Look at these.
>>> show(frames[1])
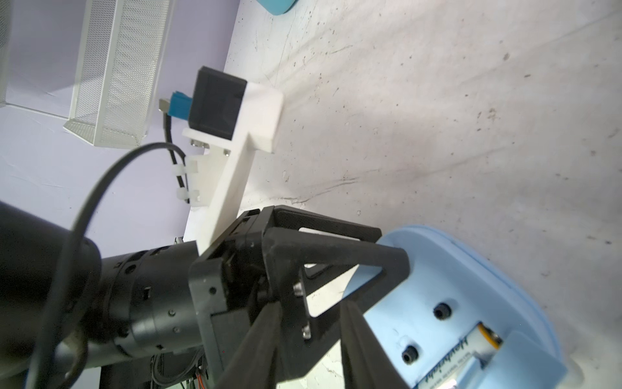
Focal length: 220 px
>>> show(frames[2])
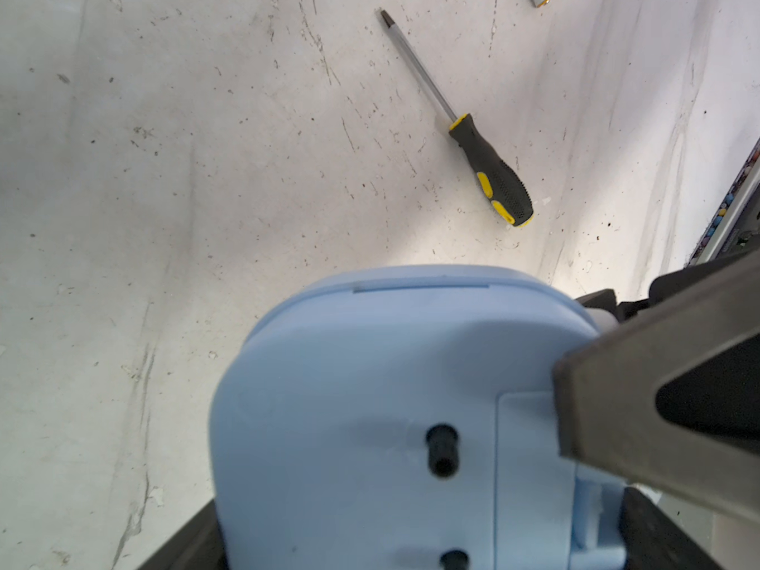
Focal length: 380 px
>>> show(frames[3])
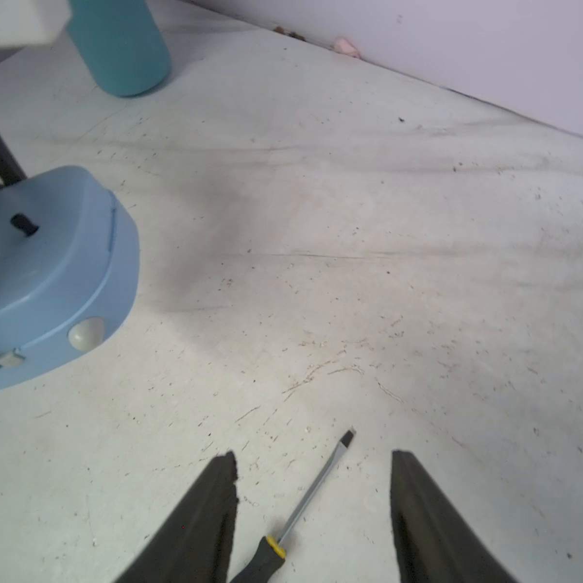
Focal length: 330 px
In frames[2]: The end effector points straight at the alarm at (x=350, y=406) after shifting 1.6 centimeters to the left and 3.9 centimeters up.
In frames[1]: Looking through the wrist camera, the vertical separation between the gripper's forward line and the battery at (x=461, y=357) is 2.2 centimeters down.
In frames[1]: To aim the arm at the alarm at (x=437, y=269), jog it 6.7 centimeters to the right and 0.3 centimeters up.
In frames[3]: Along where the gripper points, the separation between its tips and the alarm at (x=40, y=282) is 4.6 centimeters.
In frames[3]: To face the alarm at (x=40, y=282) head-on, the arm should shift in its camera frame up.
